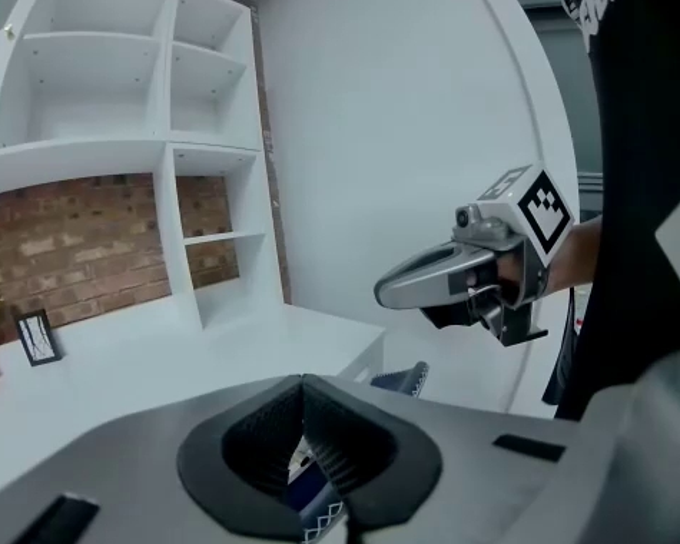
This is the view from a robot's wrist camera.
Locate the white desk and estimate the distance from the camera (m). (130, 367), 0.31 m
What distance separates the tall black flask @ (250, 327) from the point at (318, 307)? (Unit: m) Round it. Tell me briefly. There isn't a tall black flask in this view.
